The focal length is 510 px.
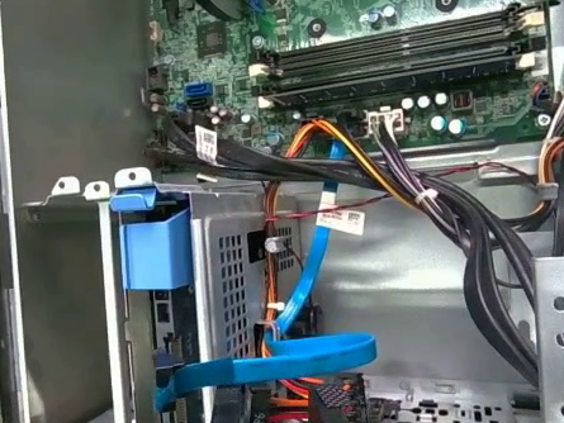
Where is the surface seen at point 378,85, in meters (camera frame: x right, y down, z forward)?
(0.053, -0.070, 0.286)

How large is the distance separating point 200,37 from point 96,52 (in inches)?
3.05

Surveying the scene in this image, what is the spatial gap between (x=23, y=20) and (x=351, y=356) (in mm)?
206

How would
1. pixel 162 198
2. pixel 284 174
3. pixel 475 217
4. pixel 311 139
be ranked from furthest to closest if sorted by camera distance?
pixel 311 139 > pixel 284 174 > pixel 475 217 > pixel 162 198

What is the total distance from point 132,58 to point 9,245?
17.3cm

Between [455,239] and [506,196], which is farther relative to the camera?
[506,196]

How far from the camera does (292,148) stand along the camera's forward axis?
0.920 feet

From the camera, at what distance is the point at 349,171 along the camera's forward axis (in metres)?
0.261

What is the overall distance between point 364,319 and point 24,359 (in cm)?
20.5

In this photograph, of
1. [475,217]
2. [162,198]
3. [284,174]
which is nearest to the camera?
[162,198]

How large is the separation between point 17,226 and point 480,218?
203 mm

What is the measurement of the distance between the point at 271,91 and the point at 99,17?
114mm

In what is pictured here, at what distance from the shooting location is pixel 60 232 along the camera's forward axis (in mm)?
255

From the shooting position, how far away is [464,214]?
235 mm

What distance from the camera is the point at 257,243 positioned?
0.262 m

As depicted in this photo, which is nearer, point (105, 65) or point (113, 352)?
point (113, 352)

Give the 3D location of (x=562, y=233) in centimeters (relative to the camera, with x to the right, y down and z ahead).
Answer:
(11.5, 0.9, 21.5)

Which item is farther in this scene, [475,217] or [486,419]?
[486,419]

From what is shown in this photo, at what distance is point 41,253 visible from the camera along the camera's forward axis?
0.232 metres

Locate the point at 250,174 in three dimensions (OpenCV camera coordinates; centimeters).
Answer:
(-1.7, -2.0, 26.8)

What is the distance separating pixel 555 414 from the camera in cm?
14.7

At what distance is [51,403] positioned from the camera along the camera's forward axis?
0.752 feet

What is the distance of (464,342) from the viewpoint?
31.1cm
